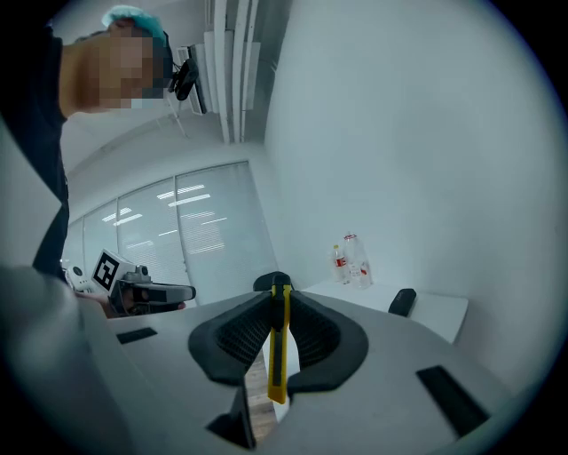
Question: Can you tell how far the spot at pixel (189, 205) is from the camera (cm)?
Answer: 161.2

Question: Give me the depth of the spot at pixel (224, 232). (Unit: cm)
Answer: 166.2

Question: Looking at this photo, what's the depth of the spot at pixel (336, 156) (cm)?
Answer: 64.7

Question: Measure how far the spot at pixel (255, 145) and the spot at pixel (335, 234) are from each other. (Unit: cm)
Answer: 197.0

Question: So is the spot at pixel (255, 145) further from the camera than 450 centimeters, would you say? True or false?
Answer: False.

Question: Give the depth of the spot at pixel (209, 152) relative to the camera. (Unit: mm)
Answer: 1791

